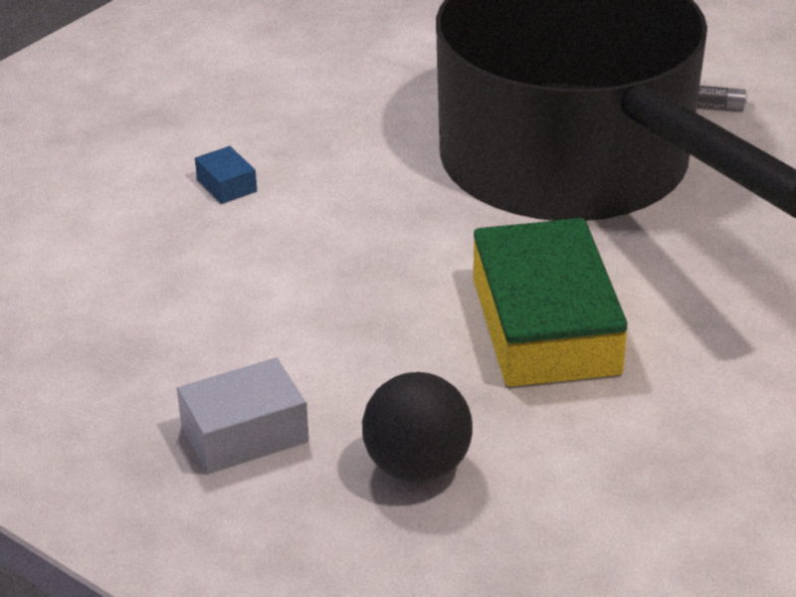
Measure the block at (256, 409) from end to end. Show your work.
Physical size ≈ 6.5 cm
Opposite edges: (185, 432), (302, 395)
Size in pixels = sqrt((302 - 185)^2 + (432 - 395)^2) = 123 px
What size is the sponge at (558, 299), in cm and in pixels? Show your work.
Physical size ≈ 7.7 cm
Opposite edges: (483, 308), (615, 294)
Size in pixels = sqrt((615 - 483)^2 + (308 - 294)^2) = 133 px
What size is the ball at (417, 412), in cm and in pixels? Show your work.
Physical size ≈ 5.5 cm
Opposite edges: (417, 372), (417, 483)
Size in pixels = 483 - 372 = 111 px
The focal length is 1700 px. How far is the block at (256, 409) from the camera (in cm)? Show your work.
Depth = focal length * physical size / size in pixels = 1700 * 6.5 / 123 = 89.8 cm
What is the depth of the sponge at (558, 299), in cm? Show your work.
Depth = focal length * physical size / size in pixels = 1700 * 7.7 / 133 = 98.4 cm
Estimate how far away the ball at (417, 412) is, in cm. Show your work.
Depth = focal length * physical size / size in pixels = 1700 * 5.5 / 111 = 84.2 cm
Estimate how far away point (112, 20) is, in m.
1.278
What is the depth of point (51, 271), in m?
1.028
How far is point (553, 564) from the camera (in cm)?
83.2
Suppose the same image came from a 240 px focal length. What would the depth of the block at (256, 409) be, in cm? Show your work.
Depth = focal length * physical size / size in pixels = 240 * 6.5 / 123 = 12.7 cm
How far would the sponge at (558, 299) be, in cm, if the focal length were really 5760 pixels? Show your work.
Depth = focal length * physical size / size in pixels = 5760 * 7.7 / 133 = 333.5 cm
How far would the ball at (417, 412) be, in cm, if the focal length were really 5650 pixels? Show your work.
Depth = focal length * physical size / size in pixels = 5650 * 5.5 / 111 = 280.0 cm
